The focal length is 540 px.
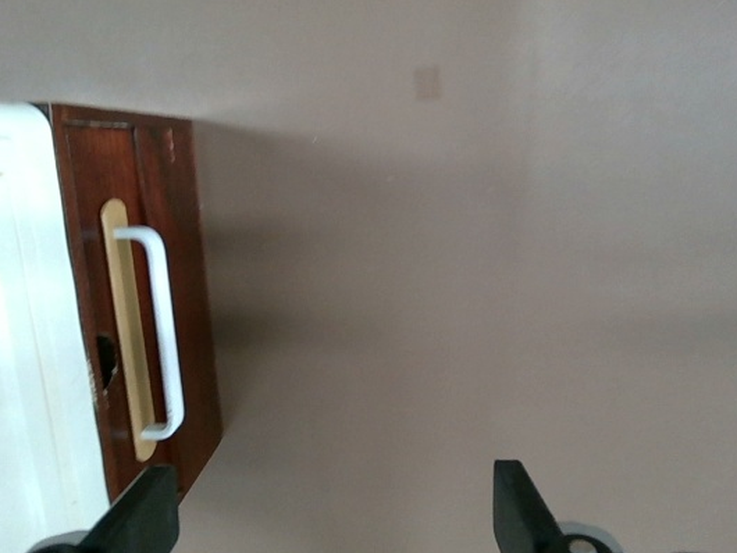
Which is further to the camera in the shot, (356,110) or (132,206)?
(356,110)

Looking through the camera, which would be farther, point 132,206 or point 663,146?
point 663,146

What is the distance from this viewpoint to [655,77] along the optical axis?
1.590 ft

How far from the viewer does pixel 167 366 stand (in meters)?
0.42

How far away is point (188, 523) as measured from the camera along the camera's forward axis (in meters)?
0.65

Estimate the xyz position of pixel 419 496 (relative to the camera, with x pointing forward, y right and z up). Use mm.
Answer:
(615, 58, -252)

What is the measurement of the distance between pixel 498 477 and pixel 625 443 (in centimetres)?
51.6

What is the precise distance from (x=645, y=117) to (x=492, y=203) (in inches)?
6.23

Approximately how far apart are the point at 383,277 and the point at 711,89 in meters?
0.35

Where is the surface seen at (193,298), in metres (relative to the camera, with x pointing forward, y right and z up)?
(0.536, -0.173, -0.021)

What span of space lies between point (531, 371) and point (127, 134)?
1.451 feet

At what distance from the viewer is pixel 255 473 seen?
0.63 m

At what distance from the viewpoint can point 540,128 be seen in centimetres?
50.4

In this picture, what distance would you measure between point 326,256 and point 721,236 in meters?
0.39

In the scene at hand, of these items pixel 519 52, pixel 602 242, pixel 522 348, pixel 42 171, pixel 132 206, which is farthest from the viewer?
pixel 522 348

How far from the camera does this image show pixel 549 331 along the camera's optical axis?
1.813 feet

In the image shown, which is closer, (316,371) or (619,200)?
(619,200)

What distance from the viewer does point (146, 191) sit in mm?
447

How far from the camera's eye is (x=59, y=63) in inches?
20.80

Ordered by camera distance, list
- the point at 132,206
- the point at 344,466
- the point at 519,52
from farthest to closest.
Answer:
1. the point at 344,466
2. the point at 519,52
3. the point at 132,206

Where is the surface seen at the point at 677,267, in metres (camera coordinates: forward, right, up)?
(0.525, 0.304, 0.009)

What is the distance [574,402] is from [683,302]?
5.84 inches

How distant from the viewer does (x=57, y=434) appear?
33.4 cm
